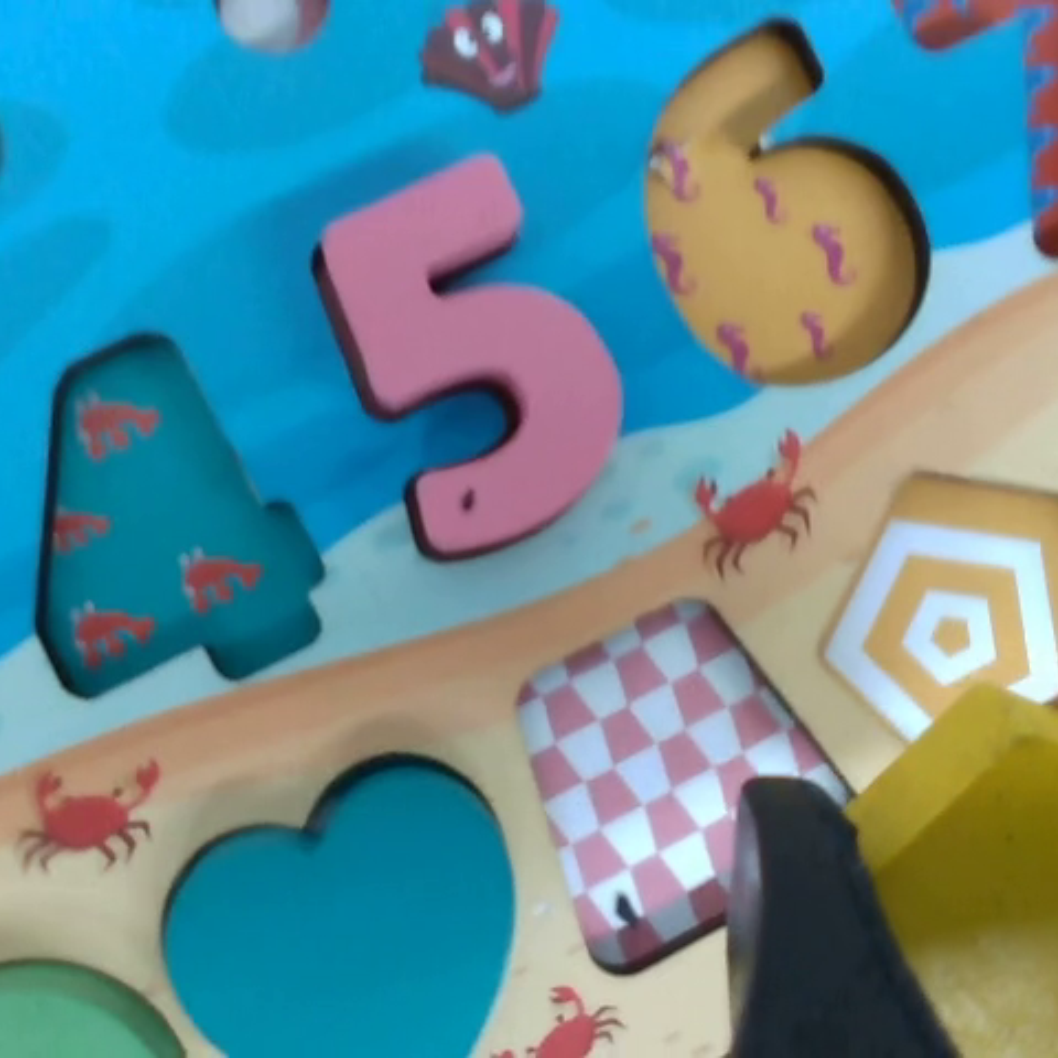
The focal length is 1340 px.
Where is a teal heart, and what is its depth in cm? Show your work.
Position in the image: (347, 942)
Opposite edges: (170, 909), (512, 909)
Size in the image = 512 - 170 = 342 px
Real size: about 3.5 cm
Depth = focal length * real size / size in the image = 1340 * 3.5 / 342 = 13.7 cm
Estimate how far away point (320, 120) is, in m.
0.147
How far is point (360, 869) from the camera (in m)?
0.140
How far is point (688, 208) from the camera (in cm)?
15.3
